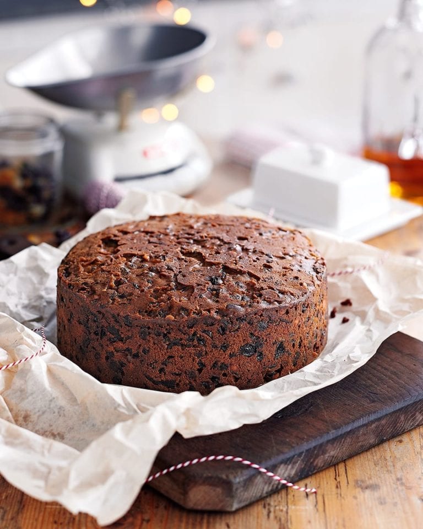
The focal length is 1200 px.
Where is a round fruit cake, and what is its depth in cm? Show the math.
Pixel: (191, 303)
Edges: (57, 306), (326, 299)
Size in pixels = √((326 - 57)² + (306 - 299)²) = 269 px
True size ≈ 20.9 cm
Depth = focal length × true size / size in pixels = 1200 × 20.9 / 269 = 93.2 cm
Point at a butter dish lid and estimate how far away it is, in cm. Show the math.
Pixel: (320, 162)
Edges: (262, 156), (386, 170)
Size in pixels = √((386 - 262)² + (170 - 156)²) = 125 px
True size ≈ 13.1 cm
Depth = focal length × true size / size in pixels = 1200 × 13.1 / 125 = 125.8 cm
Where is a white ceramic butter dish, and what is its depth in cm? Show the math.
Pixel: (320, 186)
Edges: (254, 177), (388, 196)
Size in pixels = √((388 - 254)² + (196 - 177)²) = 135 px
True size ≈ 14.2 cm
Depth = focal length × true size / size in pixels = 1200 × 14.2 / 135 = 126.2 cm
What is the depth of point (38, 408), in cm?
90.5
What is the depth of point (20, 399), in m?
0.911
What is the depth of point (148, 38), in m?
1.416
